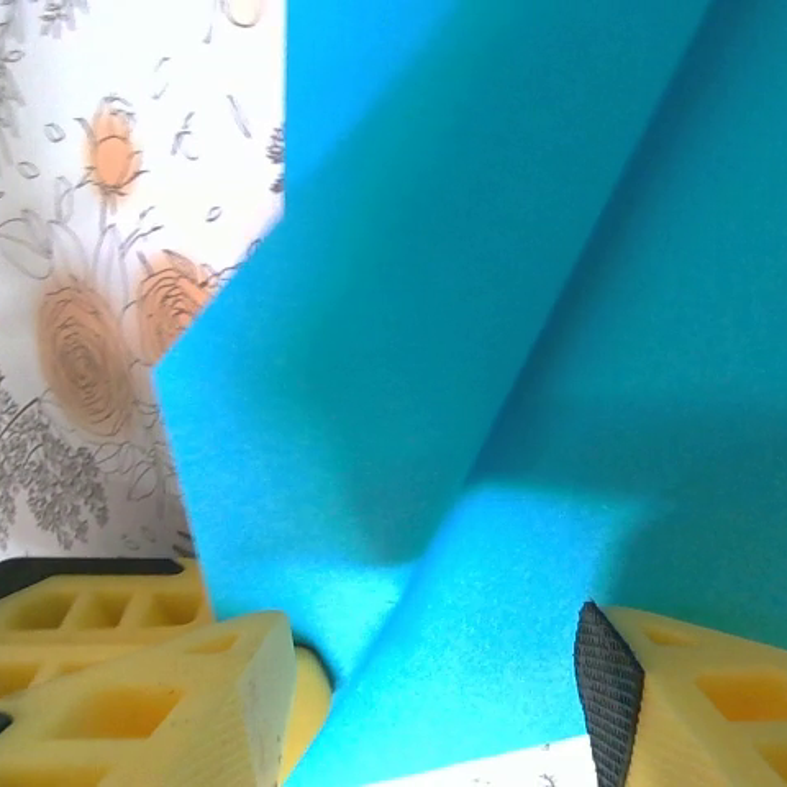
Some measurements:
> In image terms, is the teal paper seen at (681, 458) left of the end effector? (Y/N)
N.
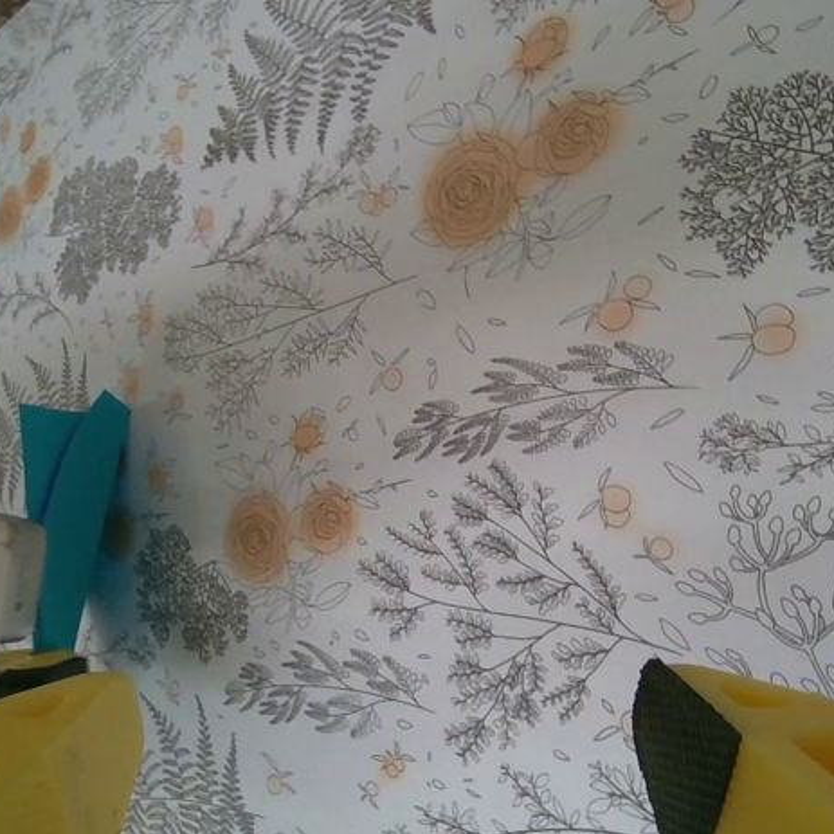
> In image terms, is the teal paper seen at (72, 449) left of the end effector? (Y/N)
Y.
